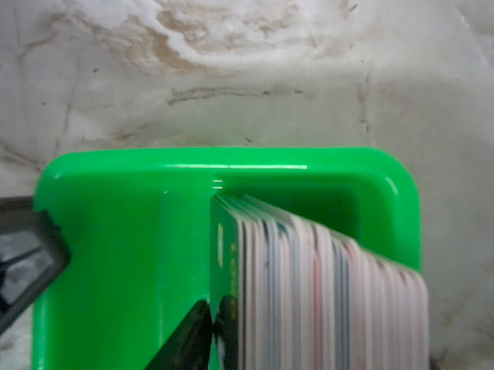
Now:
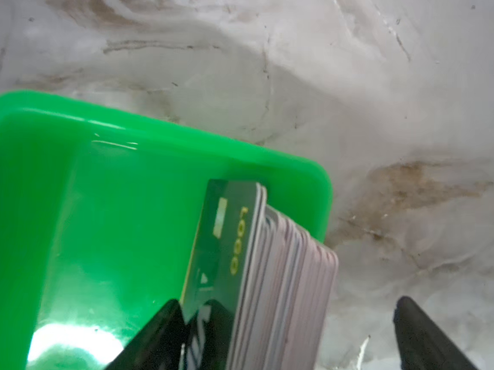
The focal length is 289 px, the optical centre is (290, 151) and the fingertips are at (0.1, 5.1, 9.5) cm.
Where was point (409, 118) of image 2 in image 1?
out of view
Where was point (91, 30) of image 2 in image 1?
[155, 78]
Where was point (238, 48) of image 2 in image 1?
[327, 92]
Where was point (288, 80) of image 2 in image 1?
[395, 131]
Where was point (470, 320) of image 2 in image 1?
out of view
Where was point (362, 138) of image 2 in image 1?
out of view
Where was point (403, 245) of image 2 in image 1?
out of view
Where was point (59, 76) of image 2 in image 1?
[123, 133]
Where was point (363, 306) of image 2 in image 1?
out of view
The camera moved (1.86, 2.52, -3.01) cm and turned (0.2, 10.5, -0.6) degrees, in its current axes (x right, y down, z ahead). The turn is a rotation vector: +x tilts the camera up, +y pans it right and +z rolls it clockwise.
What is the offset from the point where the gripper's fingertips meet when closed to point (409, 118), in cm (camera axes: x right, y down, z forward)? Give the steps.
Match in image 1: out of view, so can't triangulate
Estimated depth ~ 13.3 cm
Right of the camera = (x - centre x) * depth / focal length = (409 - 290) * 13.3 / 289 = 5.5 cm
Down from the camera = (y - centre y) * depth / focal length = (118 - 151) * 13.3 / 289 = -1.5 cm
From the fingertips = (right, down, depth) - fingertips = (5.5, -1.5, 13.3) - (0.1, 5.1, 9.5) = (5.4, -6.6, 3.8) cm
Between the fingers? no
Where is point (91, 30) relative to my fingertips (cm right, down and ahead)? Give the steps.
Match in image 1: (155, 78)
Lens distortion: small, but non-square pixels can throw off triangulation
Estimated depth ~ 13.5 cm
Right of the camera ~ -9.4 cm
Down from the camera ~ -5.3 cm
From the fingertips = (right, down, depth) - fingertips = (-9.4, -5.3, 13.5) - (0.1, 5.1, 9.5) = (-9.5, -10.4, 4.0) cm
Between the fingers? no
